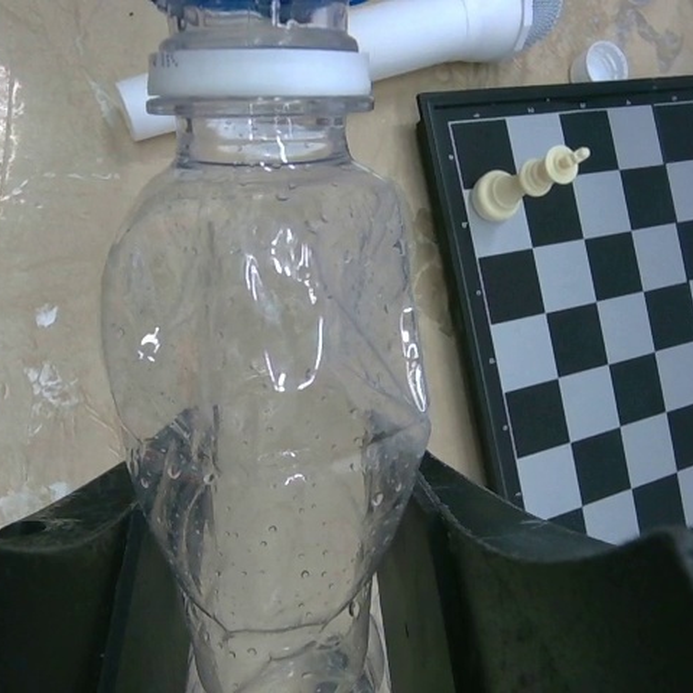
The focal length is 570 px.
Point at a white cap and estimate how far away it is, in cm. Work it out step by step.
Pixel: (601, 64)
Endpoints: (575, 61), (627, 61)
Apparent size = 627 − 575 = 52 px
Actual size ≈ 3.2 cm
Depth = focal length × actual size / apparent size = 570 × 3.2 / 52 = 35.1 cm
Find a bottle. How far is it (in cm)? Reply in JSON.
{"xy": [263, 360], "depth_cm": 7.3}
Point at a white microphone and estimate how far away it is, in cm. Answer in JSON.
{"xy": [404, 35], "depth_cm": 26.9}
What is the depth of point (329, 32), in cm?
7.2
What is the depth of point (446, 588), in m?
0.07
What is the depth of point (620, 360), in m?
0.32
